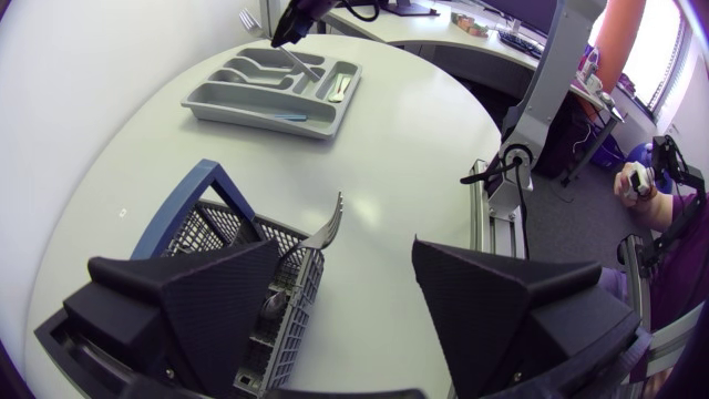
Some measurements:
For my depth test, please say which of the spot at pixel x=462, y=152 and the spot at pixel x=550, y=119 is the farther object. spot at pixel x=462, y=152
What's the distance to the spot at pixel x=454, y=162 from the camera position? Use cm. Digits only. 45.2
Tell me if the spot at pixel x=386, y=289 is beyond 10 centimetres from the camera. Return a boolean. True
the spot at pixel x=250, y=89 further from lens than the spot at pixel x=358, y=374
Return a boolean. True
